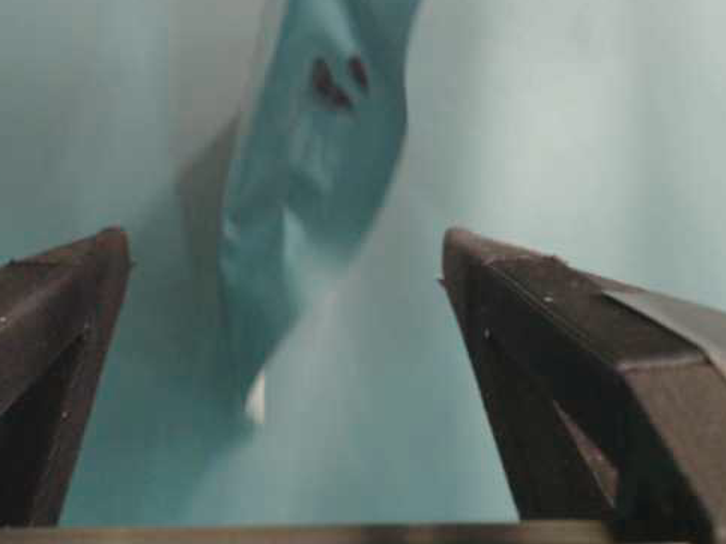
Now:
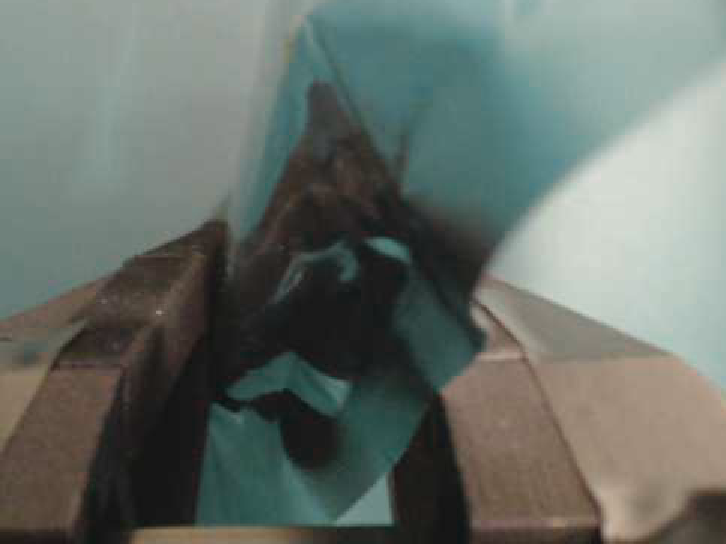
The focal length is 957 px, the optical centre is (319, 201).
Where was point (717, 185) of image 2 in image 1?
[653, 135]
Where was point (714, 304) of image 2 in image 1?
[648, 223]
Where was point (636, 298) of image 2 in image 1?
[586, 218]
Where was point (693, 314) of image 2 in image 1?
[631, 231]
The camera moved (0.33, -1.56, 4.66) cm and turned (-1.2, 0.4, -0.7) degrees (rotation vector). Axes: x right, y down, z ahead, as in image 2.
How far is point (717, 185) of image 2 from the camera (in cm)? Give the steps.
Match in image 1: (653, 135)
Lens distortion: small
Corrected for the turn = (653, 135) rotated by (1.2, -0.4, 0.7) degrees = (647, 119)
Shift in x = 647 − 717 = -70 px
Pixels from centre = 647 − 319 = 328 px
Depth = (focal length × move right − pixels from centre × move ahead) ÷ shift = (957 × 0.33 − 328 × 4.66) ÷ (-70) = (315.81 − 1528.48) ÷ (-70) = -1212.67 ÷ (-70) = 17.3 cm
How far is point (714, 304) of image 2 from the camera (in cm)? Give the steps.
Match in image 1: (648, 223)
Lens distortion: small
Corrected for the turn = (648, 223) rotated by (1.2, -0.4, 0.7) degrees = (640, 207)
Shift in y = 207 − 304 = -97 px
Pixels from centre = 207 − 201 = 6 px
Depth = (focal length × move down − pixels from centre × move ahead) ÷ shift = (957 × (-1.56) − 6 × 4.66) ÷ (-97) = (-1492.92 − 27.96) ÷ (-97) = -1520.88 ÷ (-97) = 15.7 cm
